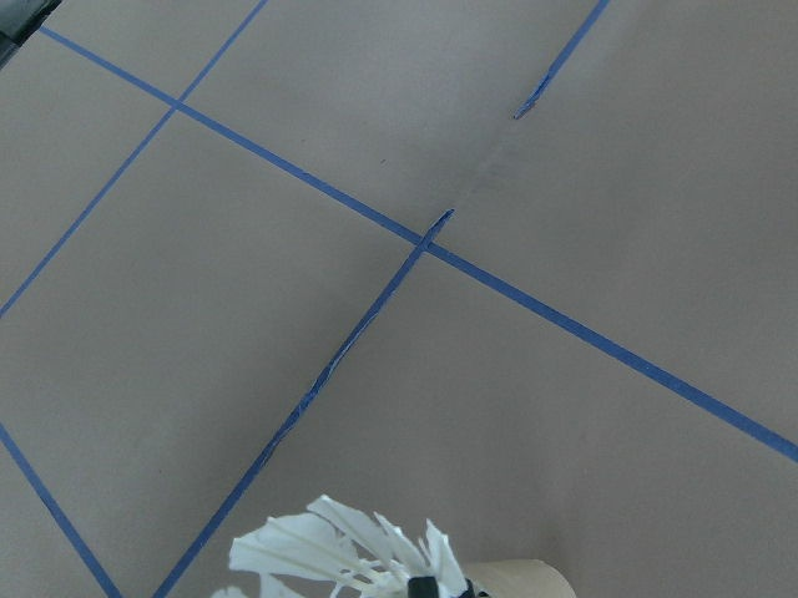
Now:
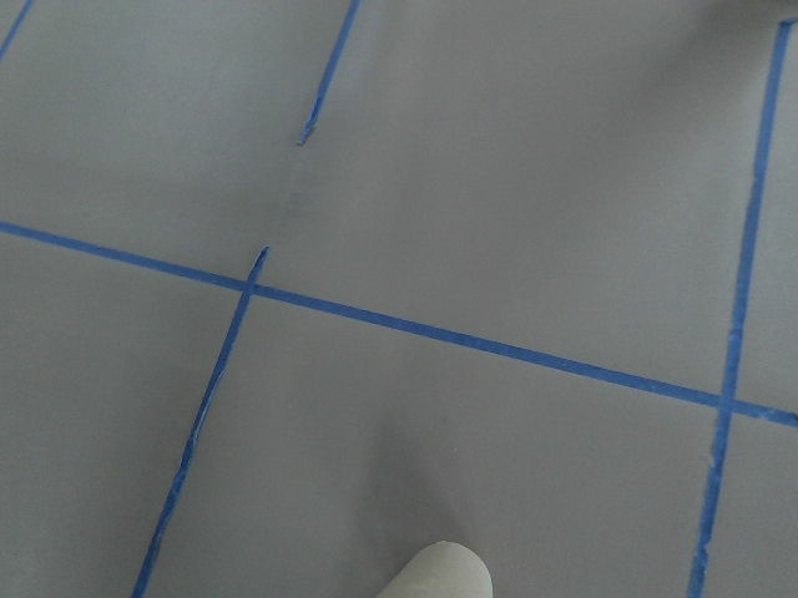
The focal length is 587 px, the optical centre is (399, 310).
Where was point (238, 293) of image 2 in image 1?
[412, 246]
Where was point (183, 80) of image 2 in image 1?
[424, 36]
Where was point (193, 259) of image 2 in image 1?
[382, 204]
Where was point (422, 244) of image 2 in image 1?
[613, 246]
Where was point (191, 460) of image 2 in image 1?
[322, 387]
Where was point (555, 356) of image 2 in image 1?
[731, 408]
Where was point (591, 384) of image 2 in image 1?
[766, 452]
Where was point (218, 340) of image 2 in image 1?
[381, 285]
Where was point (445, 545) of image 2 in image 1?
[542, 565]
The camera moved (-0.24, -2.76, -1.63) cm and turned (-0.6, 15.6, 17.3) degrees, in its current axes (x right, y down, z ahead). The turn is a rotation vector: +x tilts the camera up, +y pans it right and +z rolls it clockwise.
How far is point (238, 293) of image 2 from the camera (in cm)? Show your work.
Match in image 1: (412, 246)
Lens distortion: small
Corrected for the turn = (412, 246) rotated by (0.6, -15.6, -17.3) degrees = (230, 261)
Parallax in y = 261 - 293 = -32 px
Pixels from centre = 261 - 310 = -49 px
Depth = (focal length × move down - pixels from centre × move ahead) / parallax = (587 × (-2.76) - (-49) × (-1.63)) / (-32) = (-1620.12 - 79.87) / (-32) = -1699.99 / (-32) = 53.1 cm
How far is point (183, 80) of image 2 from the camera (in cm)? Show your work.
Match in image 1: (424, 36)
Lens distortion: small
Corrected for the turn = (424, 36) rotated by (0.6, -15.6, -17.3) degrees = (174, 46)
Parallax in y = 46 - 80 = -34 px
Pixels from centre = 46 - 310 = -264 px
Depth = (focal length × move down - pixels from centre × move ahead) / parallax = (587 × (-2.76) - (-264) × (-1.63)) / (-34) = (-1620.12 - 430.32) / (-34) = -2050.44 / (-34) = 60.3 cm
